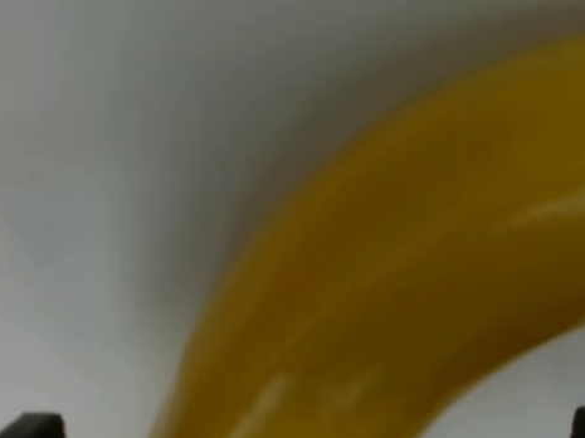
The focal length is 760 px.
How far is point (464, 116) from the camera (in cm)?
9.4
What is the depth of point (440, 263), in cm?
9.6
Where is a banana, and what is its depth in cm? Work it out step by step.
Location: (398, 315)
Edges: (322, 168), (483, 377)
Apparent span = sqrt((483 - 322)^2 + (377 - 168)^2) = 264 px
Actual span ≈ 3.7 cm
Distance from the camera = focal length * actual span / apparent span = 760 * 3.7 / 264 = 10.7 cm
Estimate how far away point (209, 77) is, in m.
0.114
